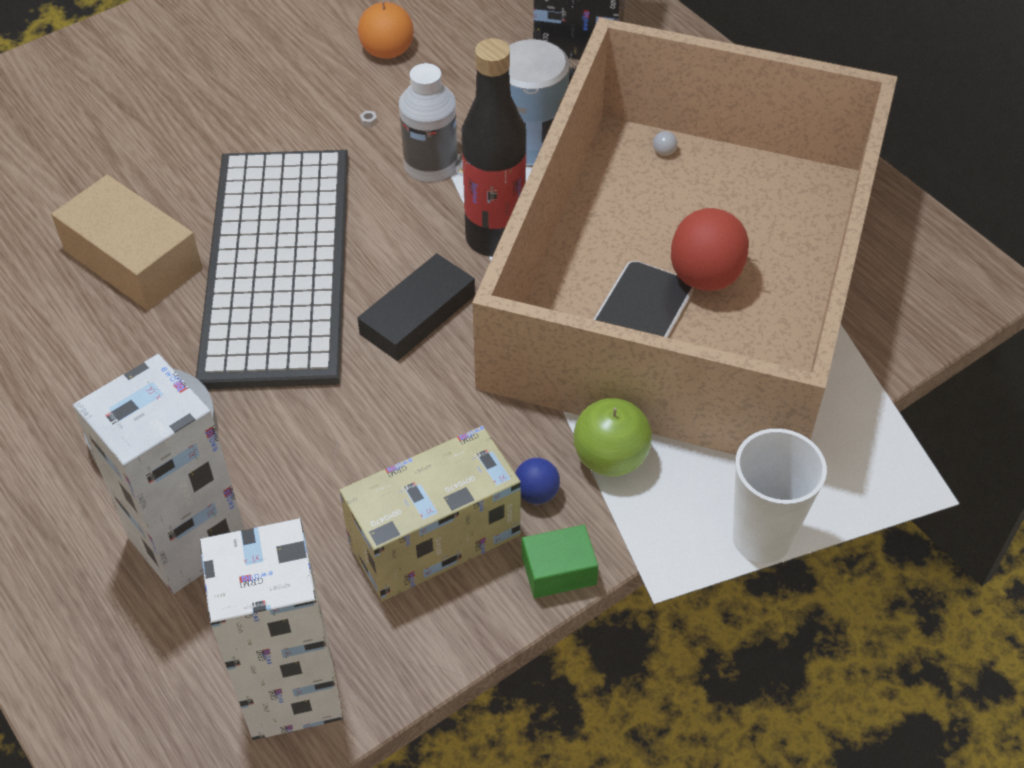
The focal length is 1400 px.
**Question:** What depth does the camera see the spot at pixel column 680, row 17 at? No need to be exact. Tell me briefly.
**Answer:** About 5 feet from the camera.

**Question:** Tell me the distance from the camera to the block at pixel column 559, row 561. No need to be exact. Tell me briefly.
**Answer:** It's 4 feet away.

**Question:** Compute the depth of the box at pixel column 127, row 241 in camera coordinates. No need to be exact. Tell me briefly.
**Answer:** About 4 feet.

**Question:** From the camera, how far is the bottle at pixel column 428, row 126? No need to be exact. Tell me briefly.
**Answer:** 5 feet or so.

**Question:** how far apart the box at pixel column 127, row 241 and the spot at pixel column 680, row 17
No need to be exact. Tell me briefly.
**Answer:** roughly 2 feet

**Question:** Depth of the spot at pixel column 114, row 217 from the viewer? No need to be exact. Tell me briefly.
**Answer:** Close to 4 feet.

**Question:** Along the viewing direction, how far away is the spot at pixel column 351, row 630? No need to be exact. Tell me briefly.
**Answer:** Around 4 feet.

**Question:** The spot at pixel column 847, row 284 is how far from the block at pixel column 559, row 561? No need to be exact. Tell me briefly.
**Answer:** Somewhere around 1 foot.

